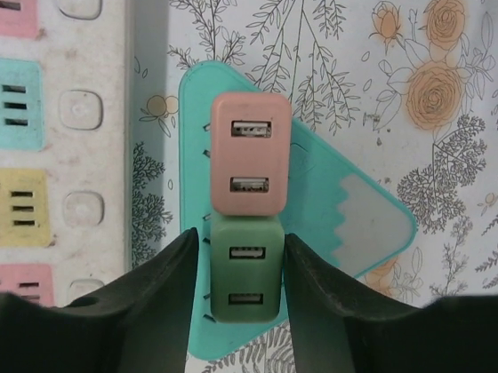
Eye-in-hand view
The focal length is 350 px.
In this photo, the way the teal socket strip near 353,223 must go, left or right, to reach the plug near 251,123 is left.
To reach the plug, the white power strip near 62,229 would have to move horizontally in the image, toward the right.
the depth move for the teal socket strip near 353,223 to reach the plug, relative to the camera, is closer
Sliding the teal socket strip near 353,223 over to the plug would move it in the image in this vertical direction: up.
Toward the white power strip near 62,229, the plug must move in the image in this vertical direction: down.
